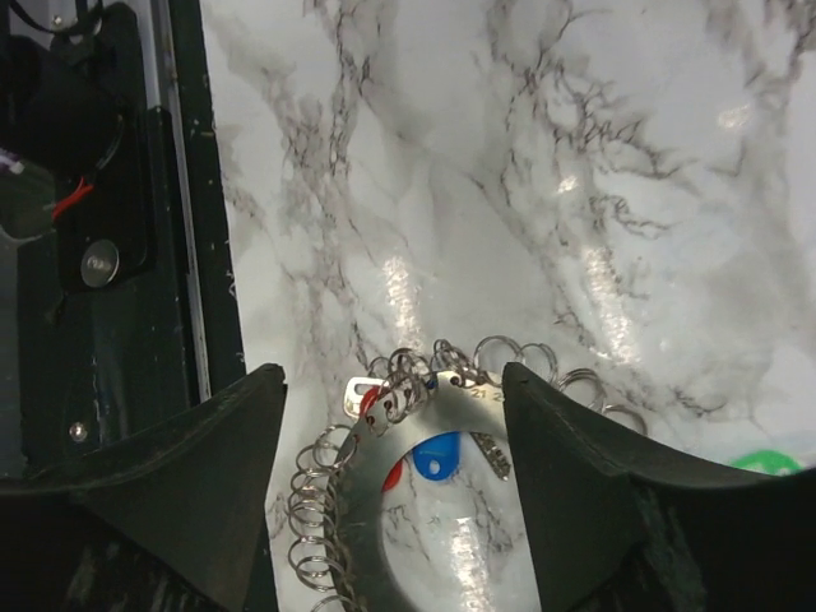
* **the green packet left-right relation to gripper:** Right
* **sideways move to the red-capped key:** 0.012 m left
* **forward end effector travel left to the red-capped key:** 0.043 m
